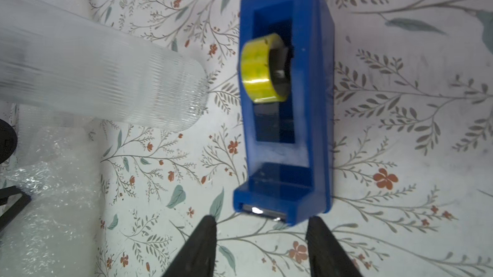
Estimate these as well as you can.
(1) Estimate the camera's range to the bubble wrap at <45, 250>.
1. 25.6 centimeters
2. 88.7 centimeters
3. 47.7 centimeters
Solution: 1.
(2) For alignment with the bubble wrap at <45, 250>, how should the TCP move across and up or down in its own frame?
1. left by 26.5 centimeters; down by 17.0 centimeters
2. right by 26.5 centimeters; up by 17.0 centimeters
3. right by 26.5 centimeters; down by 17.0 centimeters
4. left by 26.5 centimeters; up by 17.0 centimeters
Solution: 1.
